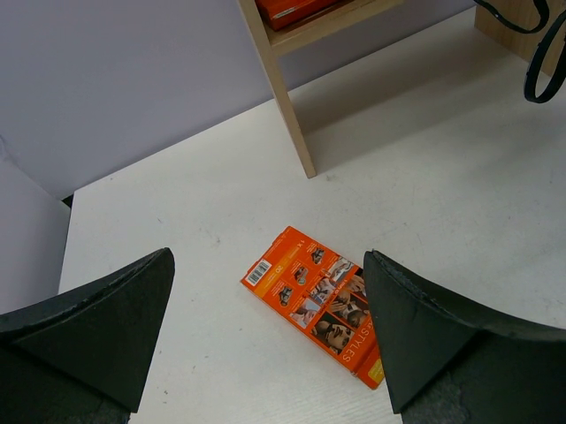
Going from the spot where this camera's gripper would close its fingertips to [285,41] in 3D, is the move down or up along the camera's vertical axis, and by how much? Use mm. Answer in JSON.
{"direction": "up", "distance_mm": 206}

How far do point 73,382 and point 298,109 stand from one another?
0.619 m

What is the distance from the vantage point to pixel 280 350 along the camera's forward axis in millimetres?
397

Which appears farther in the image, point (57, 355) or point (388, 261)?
point (388, 261)

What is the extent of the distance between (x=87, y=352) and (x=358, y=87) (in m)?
0.632

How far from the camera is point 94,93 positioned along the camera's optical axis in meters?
0.593

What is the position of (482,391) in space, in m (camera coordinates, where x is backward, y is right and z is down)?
(-0.064, 0.038, 0.033)

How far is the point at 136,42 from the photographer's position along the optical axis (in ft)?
1.817

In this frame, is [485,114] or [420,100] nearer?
[485,114]

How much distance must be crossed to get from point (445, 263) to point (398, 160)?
17.4 cm

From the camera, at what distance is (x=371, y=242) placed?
0.440m

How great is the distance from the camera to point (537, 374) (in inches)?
2.04

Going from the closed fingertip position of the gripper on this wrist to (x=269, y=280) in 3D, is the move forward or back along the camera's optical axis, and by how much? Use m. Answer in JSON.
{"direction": "forward", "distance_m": 0.277}

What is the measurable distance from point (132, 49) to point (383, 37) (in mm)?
454

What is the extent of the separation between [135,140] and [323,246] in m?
0.458

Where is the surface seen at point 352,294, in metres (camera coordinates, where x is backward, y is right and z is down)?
(-0.383, 0.078, 0.086)

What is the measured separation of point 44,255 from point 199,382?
42.6 centimetres

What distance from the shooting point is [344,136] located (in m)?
0.565

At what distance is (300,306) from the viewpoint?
0.394m

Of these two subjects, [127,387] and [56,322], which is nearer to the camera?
[56,322]

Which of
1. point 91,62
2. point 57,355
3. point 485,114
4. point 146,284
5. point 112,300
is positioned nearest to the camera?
point 57,355

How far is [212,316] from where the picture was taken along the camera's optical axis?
44.9 cm

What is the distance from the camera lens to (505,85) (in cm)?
52.1

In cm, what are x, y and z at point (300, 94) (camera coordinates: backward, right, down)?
(-66.8, 3.7, -23.3)

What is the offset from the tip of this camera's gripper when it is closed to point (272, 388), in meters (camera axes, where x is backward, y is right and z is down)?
(-0.227, -0.004, 0.170)

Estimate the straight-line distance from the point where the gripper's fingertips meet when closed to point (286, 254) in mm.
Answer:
293

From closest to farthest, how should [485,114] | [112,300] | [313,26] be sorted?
[112,300] < [313,26] < [485,114]
